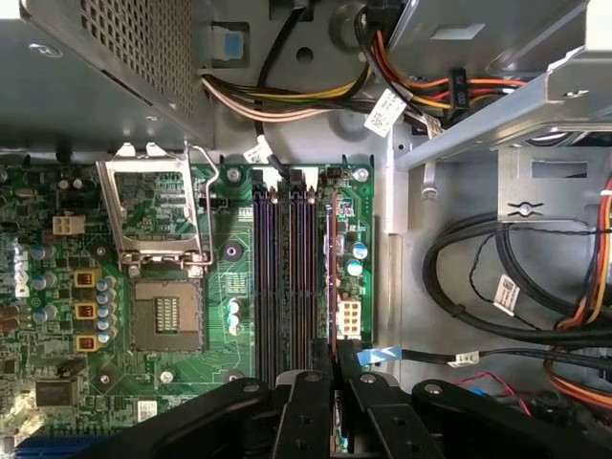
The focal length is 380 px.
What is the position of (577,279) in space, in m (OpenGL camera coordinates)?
(0.167, -0.028, -0.231)

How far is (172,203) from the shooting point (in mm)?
214

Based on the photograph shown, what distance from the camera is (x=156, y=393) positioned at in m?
0.219

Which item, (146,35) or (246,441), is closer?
(246,441)

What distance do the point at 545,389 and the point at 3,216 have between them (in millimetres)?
336

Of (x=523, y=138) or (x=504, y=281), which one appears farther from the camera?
(x=504, y=281)

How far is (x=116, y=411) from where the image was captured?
21.9cm

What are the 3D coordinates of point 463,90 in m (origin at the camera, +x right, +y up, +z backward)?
(0.079, 0.072, -0.188)

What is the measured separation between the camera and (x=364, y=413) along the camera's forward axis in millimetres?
96

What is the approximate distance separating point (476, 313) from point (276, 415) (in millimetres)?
170

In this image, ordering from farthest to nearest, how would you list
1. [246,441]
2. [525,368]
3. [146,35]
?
1. [525,368]
2. [146,35]
3. [246,441]

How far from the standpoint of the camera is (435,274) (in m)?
0.228

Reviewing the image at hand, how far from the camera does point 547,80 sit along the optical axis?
8.0cm

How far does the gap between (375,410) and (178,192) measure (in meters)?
0.163

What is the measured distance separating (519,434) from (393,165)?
6.24 inches

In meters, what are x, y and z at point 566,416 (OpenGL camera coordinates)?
(0.138, -0.097, -0.198)

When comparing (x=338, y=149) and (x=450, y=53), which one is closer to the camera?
(x=450, y=53)

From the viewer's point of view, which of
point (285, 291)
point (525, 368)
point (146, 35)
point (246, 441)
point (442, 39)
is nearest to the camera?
point (246, 441)

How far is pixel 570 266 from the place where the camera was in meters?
0.230

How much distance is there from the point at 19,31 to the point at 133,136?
0.101m

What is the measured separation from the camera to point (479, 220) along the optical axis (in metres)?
0.219

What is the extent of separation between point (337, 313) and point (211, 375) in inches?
3.23

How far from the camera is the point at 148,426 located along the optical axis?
0.280 feet
